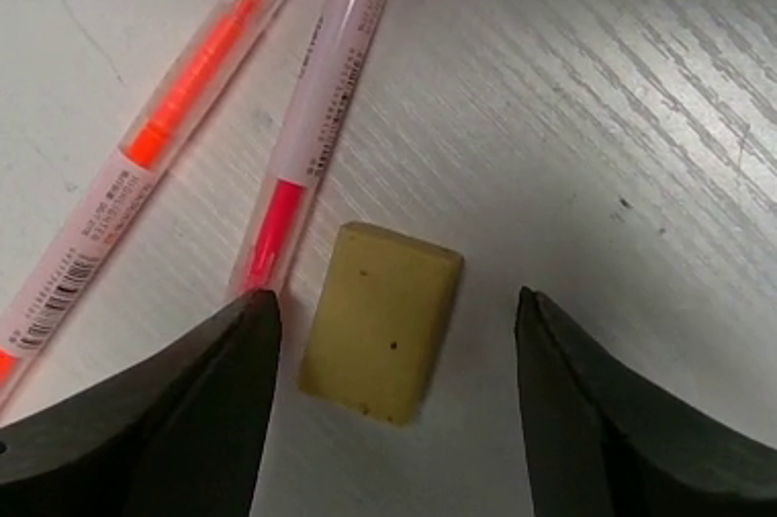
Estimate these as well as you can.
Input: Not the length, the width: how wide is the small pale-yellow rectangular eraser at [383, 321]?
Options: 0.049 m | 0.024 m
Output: 0.024 m
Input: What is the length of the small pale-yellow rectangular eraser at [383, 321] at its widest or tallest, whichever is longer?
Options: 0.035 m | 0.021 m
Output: 0.035 m
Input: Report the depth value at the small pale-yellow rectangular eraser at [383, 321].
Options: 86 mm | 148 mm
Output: 148 mm
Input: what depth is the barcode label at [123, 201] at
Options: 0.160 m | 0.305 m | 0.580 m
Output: 0.160 m
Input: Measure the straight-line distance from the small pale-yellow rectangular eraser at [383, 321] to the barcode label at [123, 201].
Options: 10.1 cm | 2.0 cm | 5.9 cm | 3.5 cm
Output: 5.9 cm
